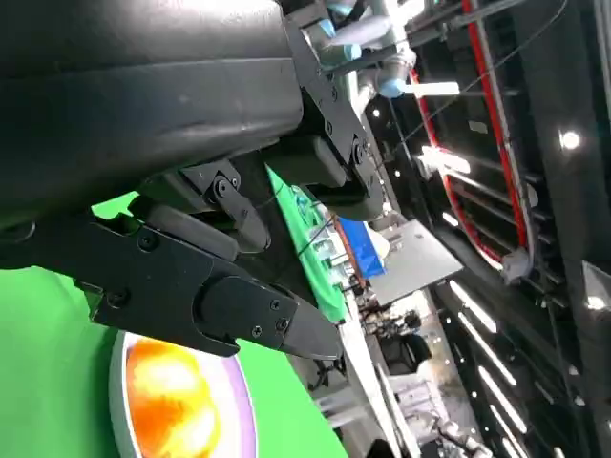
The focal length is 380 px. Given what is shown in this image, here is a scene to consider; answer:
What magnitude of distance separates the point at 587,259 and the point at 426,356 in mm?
1981

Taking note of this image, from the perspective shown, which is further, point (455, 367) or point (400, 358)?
point (455, 367)

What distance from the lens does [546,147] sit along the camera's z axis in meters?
3.749

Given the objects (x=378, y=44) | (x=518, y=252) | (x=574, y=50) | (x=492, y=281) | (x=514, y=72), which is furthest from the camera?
(x=492, y=281)

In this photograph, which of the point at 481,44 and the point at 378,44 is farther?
the point at 481,44

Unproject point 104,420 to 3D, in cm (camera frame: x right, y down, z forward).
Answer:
(-13.3, 12.3, 23.9)

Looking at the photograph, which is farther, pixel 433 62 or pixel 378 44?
pixel 433 62

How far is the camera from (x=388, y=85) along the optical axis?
69.71 inches

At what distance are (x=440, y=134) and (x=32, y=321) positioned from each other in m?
6.654

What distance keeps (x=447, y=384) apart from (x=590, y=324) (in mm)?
2600

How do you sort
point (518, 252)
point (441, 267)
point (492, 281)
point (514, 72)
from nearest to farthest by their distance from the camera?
point (441, 267), point (514, 72), point (518, 252), point (492, 281)

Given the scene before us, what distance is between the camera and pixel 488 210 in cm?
552.8

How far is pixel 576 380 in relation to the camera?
15.381 feet

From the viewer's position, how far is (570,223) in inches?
151.72

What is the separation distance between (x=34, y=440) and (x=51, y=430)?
0.011 metres

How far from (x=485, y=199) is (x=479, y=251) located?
0.862 m

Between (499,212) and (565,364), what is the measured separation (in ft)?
6.916

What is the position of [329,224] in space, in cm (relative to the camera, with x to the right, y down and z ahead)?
(6.3, -1.9, 122.9)

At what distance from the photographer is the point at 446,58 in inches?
221.67

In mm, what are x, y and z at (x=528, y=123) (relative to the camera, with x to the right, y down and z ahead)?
(2403, -1186, 4113)

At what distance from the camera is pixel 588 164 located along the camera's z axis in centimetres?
332.5

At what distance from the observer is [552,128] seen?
140.73 inches

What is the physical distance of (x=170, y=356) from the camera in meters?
0.272
